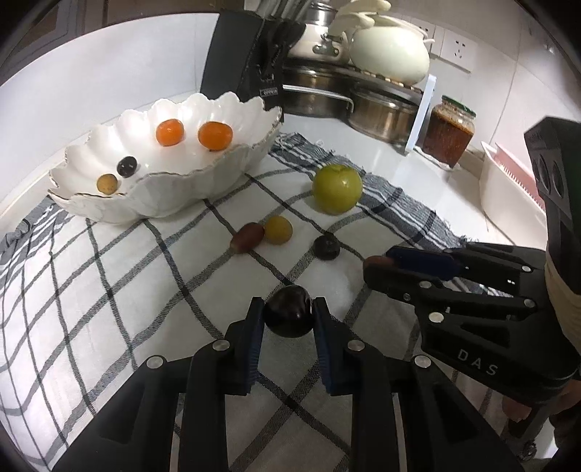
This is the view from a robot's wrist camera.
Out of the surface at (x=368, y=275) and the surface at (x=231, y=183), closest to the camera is the surface at (x=368, y=275).
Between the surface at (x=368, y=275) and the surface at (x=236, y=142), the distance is 9.2 inches.
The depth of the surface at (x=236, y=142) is 10.5 inches.
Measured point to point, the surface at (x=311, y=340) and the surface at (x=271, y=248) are 3.1 inches apart.
